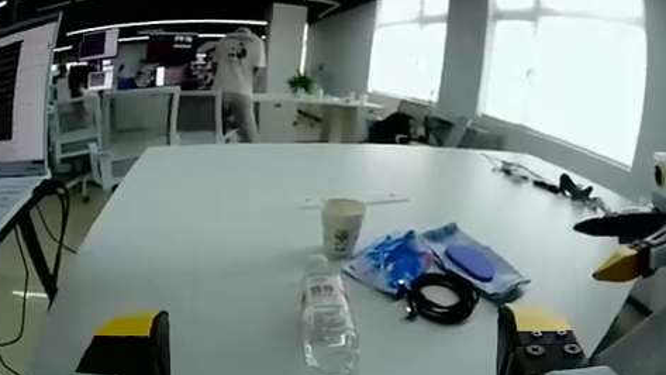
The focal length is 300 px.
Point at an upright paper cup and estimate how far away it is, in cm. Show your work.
Pixel: (342, 227)
Opposite edges: (323, 228), (359, 228)
Size in pixels = 359 - 323 = 36 px
Physical size: about 5.7 cm
Depth = focal length * physical size / size in pixels = 300 * 5.7 / 36 = 47.5 cm
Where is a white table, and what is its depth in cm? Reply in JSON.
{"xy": [210, 264], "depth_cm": 42.0}
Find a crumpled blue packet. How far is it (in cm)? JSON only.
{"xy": [396, 260], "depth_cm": 45.2}
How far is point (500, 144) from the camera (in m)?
2.46
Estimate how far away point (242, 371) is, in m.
0.26
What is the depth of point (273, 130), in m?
3.27
